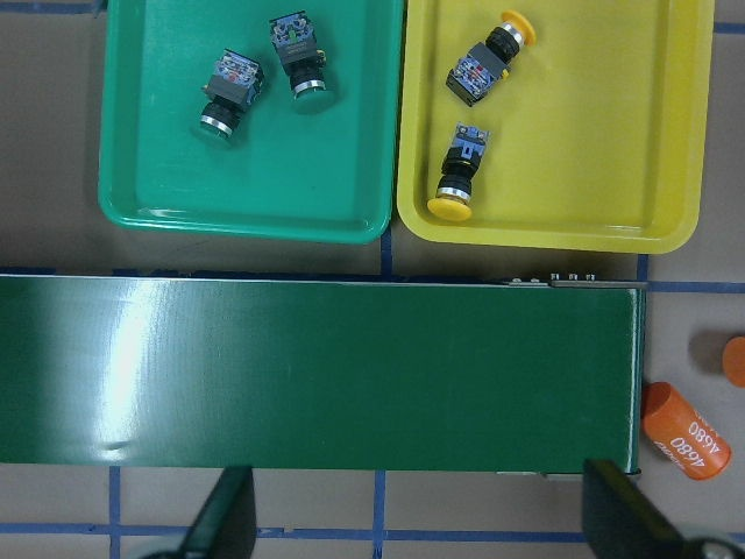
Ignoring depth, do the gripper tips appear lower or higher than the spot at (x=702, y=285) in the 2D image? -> lower
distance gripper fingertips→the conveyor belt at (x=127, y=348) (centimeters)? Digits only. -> 34.1
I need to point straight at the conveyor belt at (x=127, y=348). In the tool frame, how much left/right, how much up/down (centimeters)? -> left by 20.9; down by 2.7
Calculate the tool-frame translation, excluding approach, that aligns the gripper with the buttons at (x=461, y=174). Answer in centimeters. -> right by 6.0; up by 11.3
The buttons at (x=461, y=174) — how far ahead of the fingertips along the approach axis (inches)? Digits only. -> 12.2
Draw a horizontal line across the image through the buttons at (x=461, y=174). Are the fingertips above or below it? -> below
